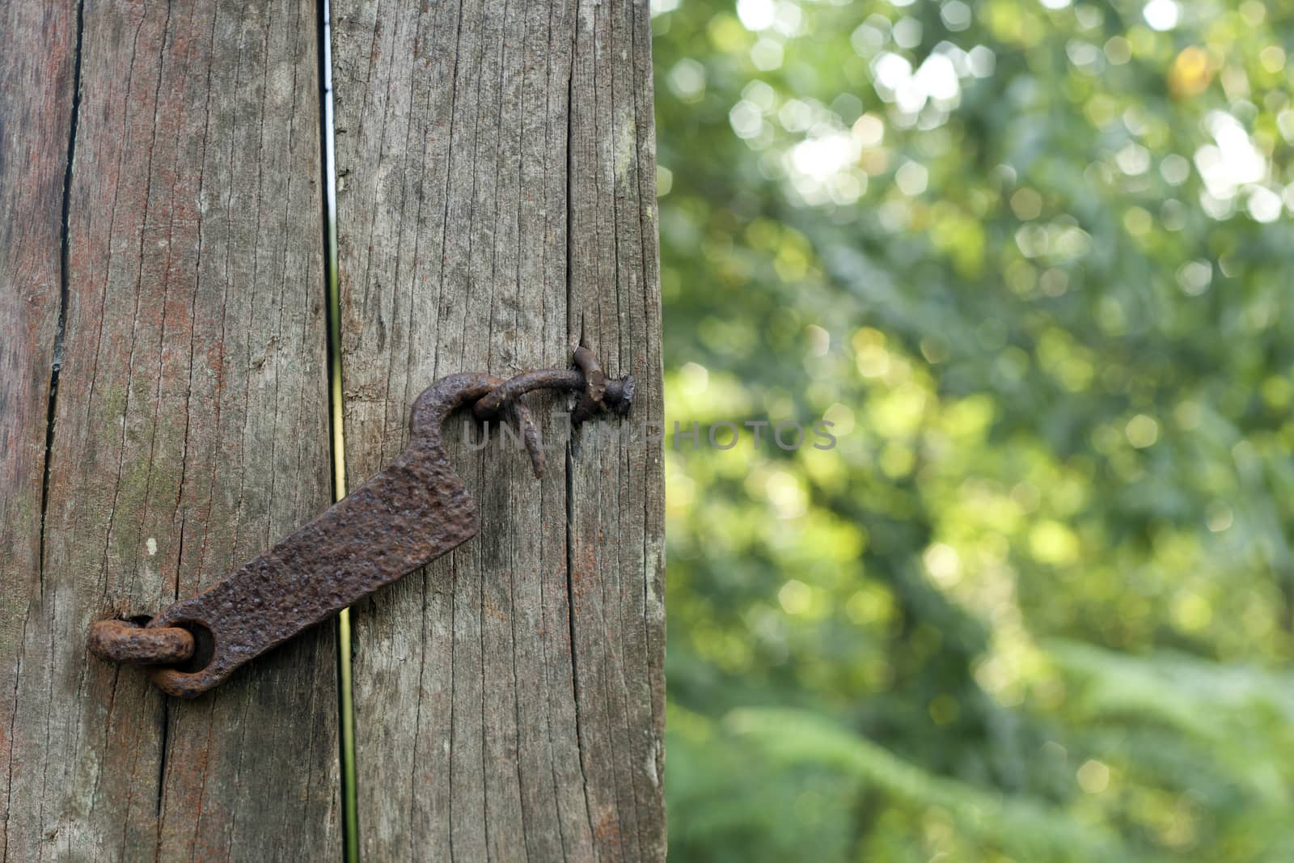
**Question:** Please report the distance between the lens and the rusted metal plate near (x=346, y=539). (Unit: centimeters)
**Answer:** 32.2 centimeters

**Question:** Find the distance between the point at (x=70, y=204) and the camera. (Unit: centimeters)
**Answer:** 33.4 centimeters

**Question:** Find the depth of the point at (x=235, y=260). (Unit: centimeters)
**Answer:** 34.0 centimeters

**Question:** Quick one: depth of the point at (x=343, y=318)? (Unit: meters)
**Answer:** 0.341 meters

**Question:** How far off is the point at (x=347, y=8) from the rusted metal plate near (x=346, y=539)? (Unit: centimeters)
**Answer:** 15.7 centimeters

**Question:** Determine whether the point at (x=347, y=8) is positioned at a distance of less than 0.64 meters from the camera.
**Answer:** yes

